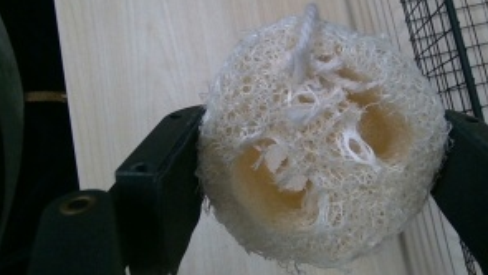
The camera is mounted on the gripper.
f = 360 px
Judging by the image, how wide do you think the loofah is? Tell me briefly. From the image, the width of the loofah is estimated at 57 mm.
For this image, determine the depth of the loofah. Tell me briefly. From the lens, the loofah is about 80 mm away.
